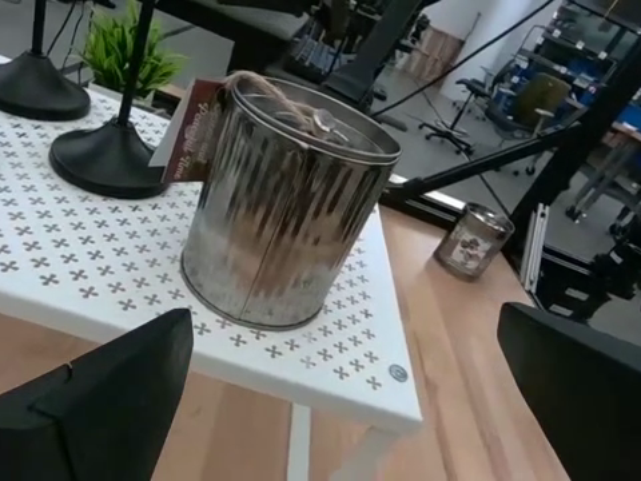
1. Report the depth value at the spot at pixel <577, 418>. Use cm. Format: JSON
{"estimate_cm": 8.2}
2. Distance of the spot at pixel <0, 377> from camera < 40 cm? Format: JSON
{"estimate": true}
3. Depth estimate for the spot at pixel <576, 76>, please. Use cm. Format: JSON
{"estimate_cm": 426.4}
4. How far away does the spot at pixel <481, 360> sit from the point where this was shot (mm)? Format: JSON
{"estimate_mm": 491}
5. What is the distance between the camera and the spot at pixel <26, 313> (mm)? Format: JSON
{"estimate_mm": 160}
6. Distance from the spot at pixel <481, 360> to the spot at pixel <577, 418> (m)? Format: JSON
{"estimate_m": 0.441}
